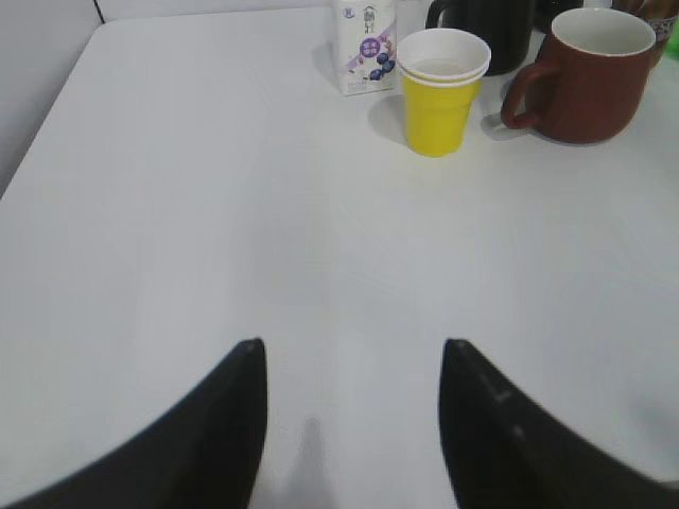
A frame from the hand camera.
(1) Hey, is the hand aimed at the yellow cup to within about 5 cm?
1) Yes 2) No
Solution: 2) No
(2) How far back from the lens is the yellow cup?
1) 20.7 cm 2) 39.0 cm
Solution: 2) 39.0 cm
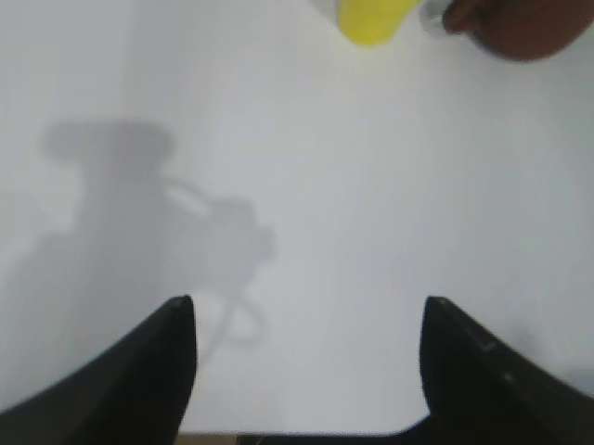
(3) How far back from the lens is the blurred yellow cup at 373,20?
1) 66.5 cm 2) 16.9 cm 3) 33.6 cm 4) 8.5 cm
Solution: 3) 33.6 cm
